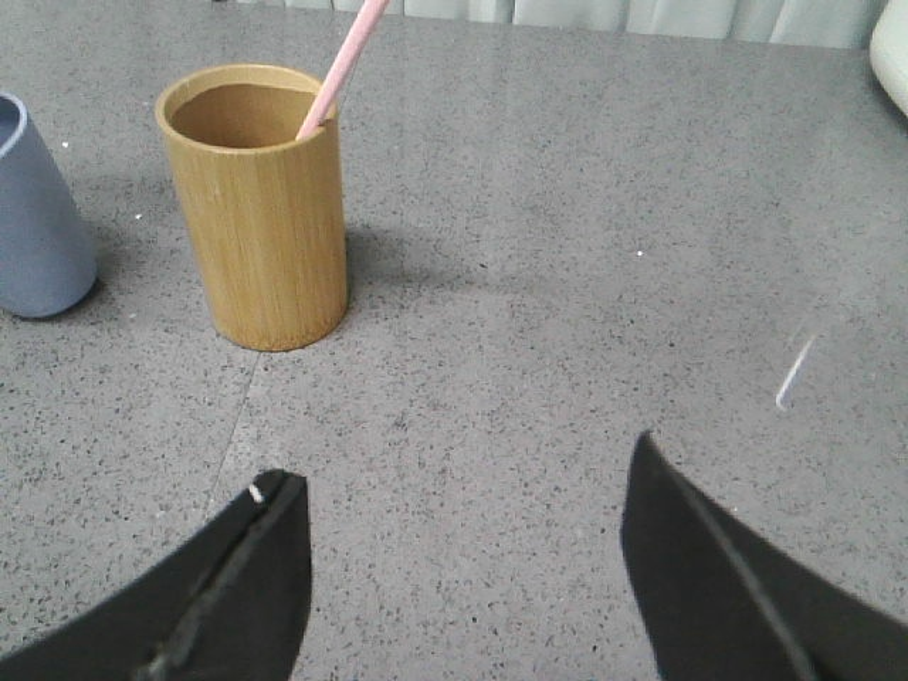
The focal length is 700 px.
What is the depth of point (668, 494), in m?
0.098
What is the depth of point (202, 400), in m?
0.372
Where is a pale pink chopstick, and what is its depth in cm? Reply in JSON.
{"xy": [341, 65], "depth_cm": 29.5}
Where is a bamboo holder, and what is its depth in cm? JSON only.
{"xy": [263, 214], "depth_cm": 32.6}
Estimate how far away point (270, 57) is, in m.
0.635
